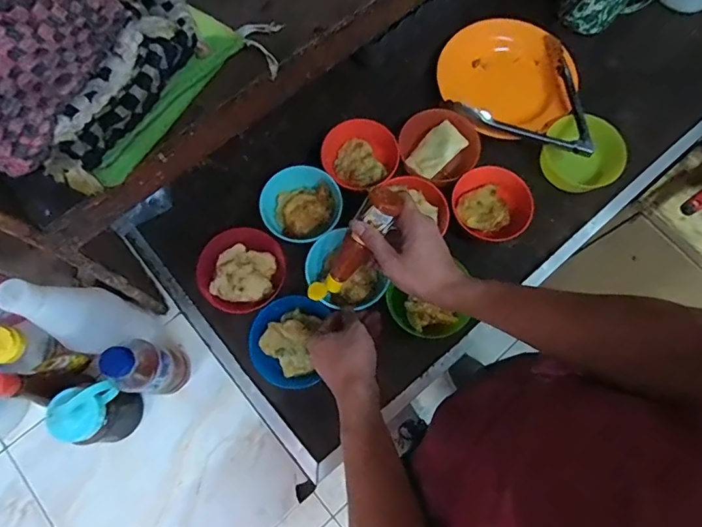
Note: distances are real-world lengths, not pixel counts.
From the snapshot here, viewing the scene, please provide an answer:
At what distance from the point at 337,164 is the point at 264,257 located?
181 millimetres

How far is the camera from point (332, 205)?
2.171 ft

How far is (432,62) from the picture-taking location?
0.790m

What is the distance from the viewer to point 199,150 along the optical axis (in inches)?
16.10

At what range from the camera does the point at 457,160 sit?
2.369 feet

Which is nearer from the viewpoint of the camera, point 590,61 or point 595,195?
point 595,195

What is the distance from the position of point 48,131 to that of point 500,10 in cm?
78.6

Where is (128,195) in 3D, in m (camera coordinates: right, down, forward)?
(-0.191, -0.058, 0.398)

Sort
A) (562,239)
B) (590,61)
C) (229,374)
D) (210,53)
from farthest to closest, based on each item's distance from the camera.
1. (590,61)
2. (562,239)
3. (229,374)
4. (210,53)

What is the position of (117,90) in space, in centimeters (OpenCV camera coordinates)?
(-17.7, -13.1, 35.0)

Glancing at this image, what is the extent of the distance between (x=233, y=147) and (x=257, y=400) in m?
0.381

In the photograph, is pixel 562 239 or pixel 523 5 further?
pixel 523 5

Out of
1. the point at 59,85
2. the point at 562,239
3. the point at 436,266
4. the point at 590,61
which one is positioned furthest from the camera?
the point at 590,61

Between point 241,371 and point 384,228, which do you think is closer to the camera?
point 384,228

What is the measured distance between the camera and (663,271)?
2.684ft

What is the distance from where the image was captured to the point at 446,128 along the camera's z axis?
0.705 m

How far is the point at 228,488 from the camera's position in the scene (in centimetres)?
59.3

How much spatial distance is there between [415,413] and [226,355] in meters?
0.821

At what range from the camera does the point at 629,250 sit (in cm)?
82.7

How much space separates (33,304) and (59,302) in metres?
0.029

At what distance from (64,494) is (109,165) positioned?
1.572 ft

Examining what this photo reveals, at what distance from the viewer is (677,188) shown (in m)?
0.733

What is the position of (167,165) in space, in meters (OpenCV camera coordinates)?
(-0.158, -0.085, 0.399)
